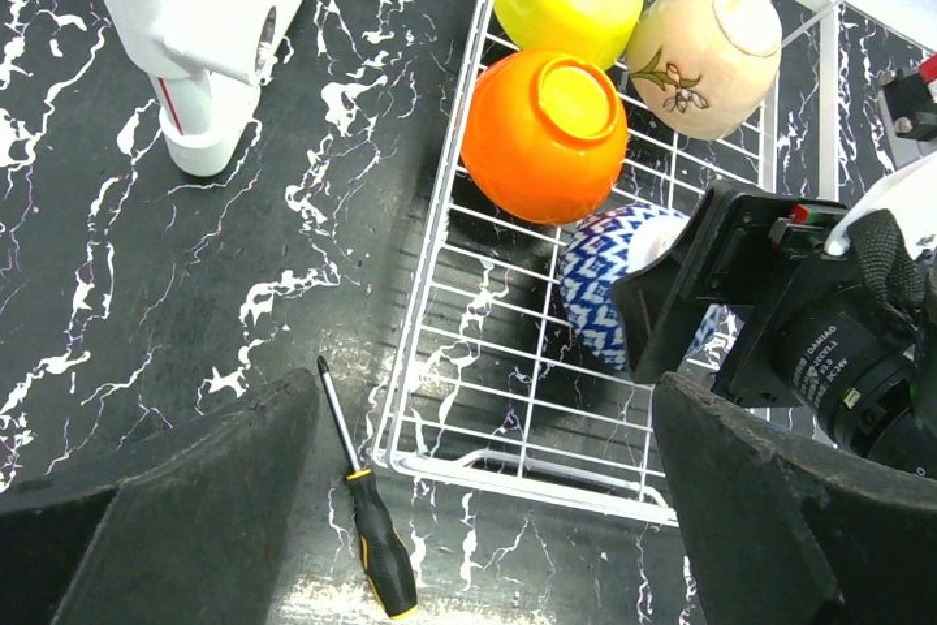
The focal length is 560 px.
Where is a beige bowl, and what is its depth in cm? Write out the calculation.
Pixel: (703, 51)
Edge pixels: (629, 70), (776, 70)
Size in the image = 776 - 629 = 147 px
True size ≈ 10.2 cm
Depth = focal length * true size / size in the image = 560 * 10.2 / 147 = 38.9 cm
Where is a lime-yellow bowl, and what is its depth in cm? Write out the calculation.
Pixel: (577, 26)
Edge pixels: (508, 35), (630, 35)
Size in the image = 630 - 508 = 122 px
True size ≈ 8.4 cm
Depth = focal length * true size / size in the image = 560 * 8.4 / 122 = 38.6 cm
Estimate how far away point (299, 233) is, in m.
0.356
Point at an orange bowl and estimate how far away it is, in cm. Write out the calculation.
Pixel: (545, 133)
Edge pixels: (526, 219), (564, 55)
Size in the image = sqrt((564 - 526)^2 + (219 - 55)^2) = 168 px
True size ≈ 9.8 cm
Depth = focal length * true size / size in the image = 560 * 9.8 / 168 = 32.7 cm
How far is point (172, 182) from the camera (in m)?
0.336
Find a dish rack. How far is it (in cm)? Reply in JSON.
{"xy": [512, 419], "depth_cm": 38.0}
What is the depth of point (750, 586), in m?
0.096
